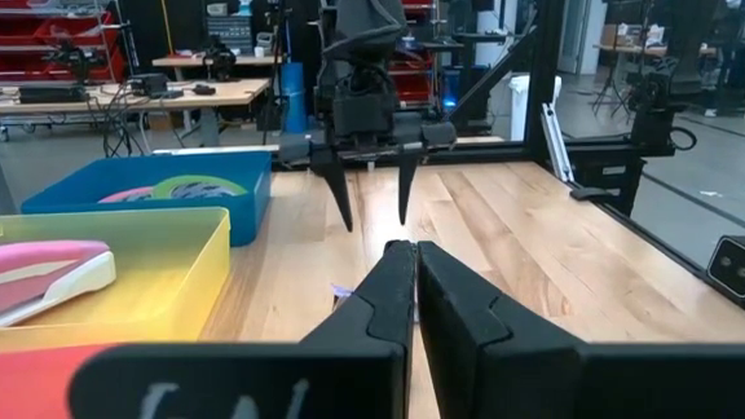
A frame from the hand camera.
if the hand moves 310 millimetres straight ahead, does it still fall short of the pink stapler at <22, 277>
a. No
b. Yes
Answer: a
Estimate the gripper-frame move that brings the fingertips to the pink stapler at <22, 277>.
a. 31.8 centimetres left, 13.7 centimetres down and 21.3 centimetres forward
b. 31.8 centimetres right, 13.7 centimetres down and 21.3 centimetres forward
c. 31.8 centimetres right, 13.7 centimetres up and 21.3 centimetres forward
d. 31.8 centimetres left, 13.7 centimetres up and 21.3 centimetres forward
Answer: a
